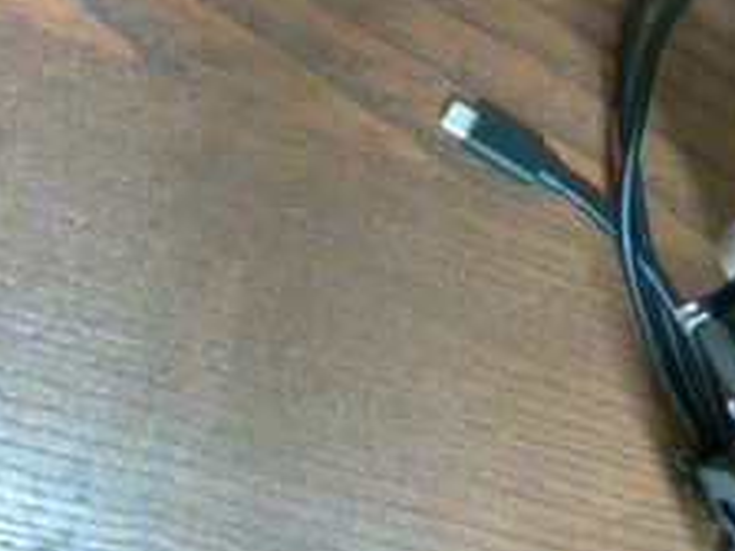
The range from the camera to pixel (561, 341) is 278 mm.
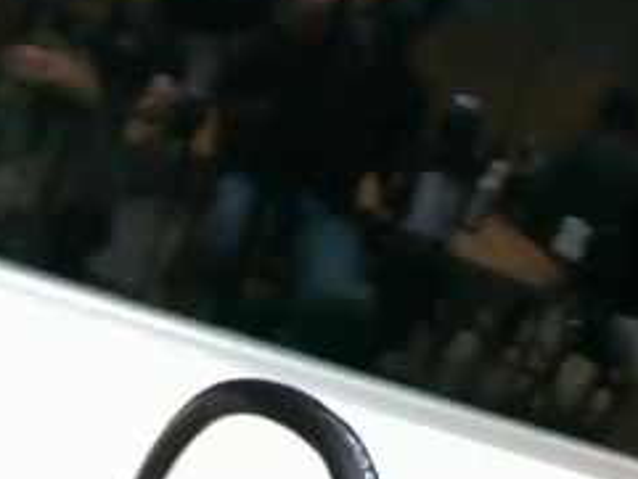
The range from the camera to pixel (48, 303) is 501 mm.
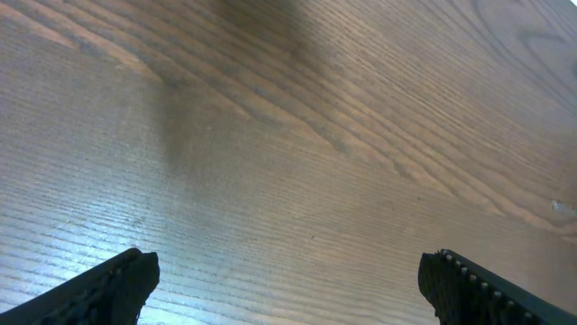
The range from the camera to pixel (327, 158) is 288 mm.
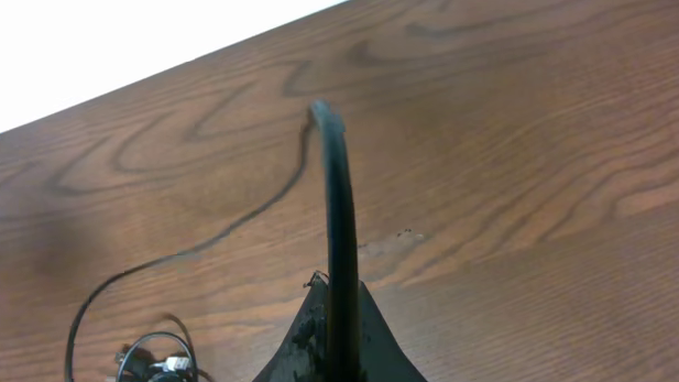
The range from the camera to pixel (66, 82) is 433 mm.
